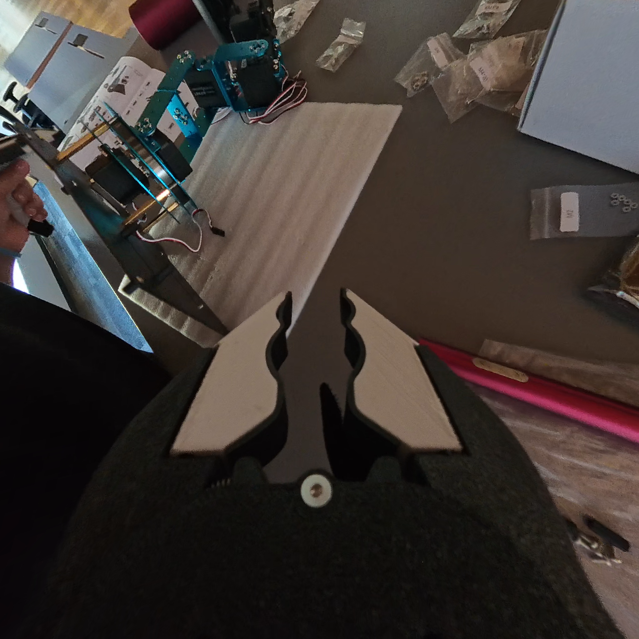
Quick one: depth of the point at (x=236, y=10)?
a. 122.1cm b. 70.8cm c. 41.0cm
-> c
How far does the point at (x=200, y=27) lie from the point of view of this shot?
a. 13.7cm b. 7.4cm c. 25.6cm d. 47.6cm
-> d
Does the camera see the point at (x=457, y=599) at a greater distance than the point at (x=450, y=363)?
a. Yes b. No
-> b
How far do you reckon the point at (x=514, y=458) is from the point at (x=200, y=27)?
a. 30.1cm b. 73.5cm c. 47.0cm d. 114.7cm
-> b
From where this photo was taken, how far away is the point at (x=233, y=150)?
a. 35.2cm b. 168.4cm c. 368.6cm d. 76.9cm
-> a
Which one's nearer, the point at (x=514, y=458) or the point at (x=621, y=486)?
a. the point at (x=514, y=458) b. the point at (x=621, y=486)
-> a
